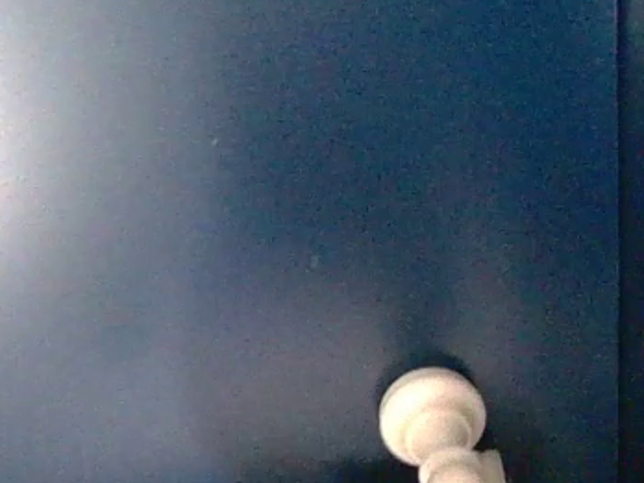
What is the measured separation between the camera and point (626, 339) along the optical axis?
0.386 ft

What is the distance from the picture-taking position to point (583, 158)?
0.11m

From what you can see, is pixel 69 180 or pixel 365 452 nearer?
pixel 69 180

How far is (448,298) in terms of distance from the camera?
11.7cm

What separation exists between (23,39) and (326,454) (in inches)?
2.93

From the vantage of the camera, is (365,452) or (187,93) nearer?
(187,93)

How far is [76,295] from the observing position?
11.0 centimetres

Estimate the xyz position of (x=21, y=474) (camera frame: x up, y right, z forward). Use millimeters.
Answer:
(-36, -47, 121)

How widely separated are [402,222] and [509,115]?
20 mm

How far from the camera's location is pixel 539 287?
117mm

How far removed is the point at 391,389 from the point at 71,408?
0.05m

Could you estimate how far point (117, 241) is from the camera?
0.355ft

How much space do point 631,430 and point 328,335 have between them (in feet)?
0.16

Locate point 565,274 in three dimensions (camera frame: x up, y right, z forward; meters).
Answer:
(-0.005, 0.035, 0.117)

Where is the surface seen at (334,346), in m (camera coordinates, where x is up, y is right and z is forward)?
(-0.016, 0.002, 0.118)

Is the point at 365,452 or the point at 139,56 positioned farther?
the point at 365,452

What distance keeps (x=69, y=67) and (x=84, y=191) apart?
1.6 cm

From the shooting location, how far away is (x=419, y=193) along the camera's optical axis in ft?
0.36

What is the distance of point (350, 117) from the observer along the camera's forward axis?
0.345 ft

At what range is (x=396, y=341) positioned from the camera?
0.388 feet

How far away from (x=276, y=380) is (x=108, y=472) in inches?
1.22
